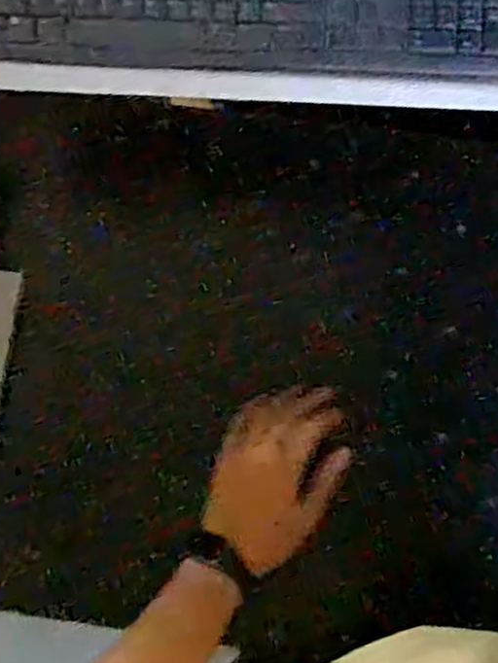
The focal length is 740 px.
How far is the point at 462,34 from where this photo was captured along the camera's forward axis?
560 millimetres

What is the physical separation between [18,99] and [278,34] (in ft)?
0.89

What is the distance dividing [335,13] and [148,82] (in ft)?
0.54

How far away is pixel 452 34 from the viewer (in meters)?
0.56

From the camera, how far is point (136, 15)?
1.958ft

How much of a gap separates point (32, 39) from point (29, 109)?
0.11 metres

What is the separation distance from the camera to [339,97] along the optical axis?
597 mm

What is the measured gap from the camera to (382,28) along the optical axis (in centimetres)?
57.3

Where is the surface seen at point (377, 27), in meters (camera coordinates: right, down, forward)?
(0.103, -0.245, 0.573)

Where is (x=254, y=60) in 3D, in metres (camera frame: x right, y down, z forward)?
(0.004, -0.223, 0.596)

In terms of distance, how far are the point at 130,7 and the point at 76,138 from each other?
0.16 meters

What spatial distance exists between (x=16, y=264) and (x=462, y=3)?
46.2cm

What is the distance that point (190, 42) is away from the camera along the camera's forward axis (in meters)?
0.60

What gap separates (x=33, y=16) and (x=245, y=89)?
0.18m

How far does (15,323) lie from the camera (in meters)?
0.71

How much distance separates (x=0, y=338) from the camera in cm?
70.8

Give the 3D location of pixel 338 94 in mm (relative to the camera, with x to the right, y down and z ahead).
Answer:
(74, -196, 596)

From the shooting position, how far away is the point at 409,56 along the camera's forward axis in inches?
22.63
